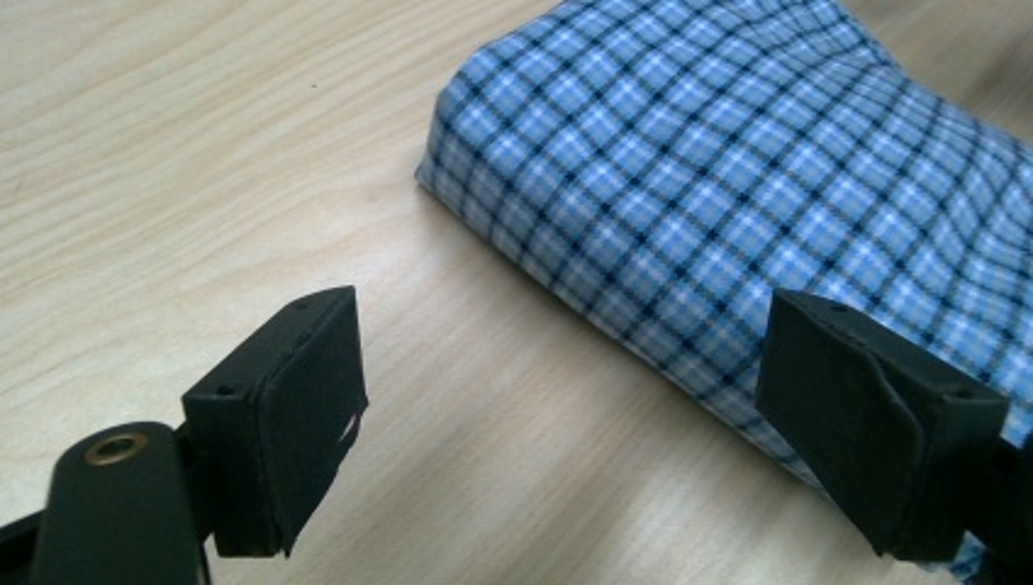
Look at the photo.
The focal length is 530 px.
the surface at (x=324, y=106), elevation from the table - 0.0 cm
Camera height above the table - 12.7 cm
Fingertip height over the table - 2.6 cm
